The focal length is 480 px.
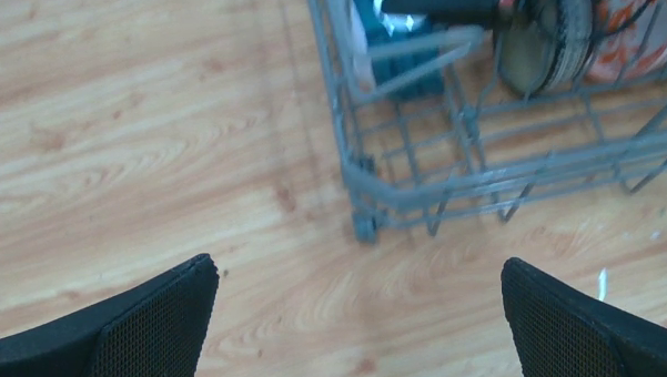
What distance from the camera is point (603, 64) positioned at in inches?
16.19

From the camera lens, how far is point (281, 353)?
397mm

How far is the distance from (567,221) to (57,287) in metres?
0.466

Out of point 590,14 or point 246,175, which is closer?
point 590,14

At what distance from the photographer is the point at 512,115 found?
1.531ft

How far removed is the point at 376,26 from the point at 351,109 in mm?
146

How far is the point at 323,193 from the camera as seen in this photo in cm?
45.5

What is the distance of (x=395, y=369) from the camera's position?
38.1 cm

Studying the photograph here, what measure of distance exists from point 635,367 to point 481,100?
1.408 feet

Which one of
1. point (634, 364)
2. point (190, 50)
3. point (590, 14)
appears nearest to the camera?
point (634, 364)

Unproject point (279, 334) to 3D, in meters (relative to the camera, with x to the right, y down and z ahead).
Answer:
(-0.046, 0.124, 0.404)

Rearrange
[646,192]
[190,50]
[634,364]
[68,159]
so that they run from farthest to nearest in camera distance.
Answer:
[190,50] > [68,159] > [646,192] > [634,364]

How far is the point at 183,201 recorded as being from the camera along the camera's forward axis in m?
0.467

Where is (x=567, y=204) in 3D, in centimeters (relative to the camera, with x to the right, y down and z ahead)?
(21.3, 1.5, 42.3)

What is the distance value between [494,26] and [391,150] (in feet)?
0.571

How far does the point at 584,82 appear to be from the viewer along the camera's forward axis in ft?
1.533

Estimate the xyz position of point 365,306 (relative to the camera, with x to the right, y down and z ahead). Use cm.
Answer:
(2.8, 10.1, 40.6)

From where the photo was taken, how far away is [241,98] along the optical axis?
0.511 meters

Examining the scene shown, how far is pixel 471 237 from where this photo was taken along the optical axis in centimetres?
42.0

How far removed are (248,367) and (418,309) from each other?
15.0 centimetres

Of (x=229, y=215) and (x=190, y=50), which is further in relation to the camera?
(x=190, y=50)

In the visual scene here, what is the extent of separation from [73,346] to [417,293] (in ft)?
1.152

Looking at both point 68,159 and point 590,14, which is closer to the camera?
point 590,14
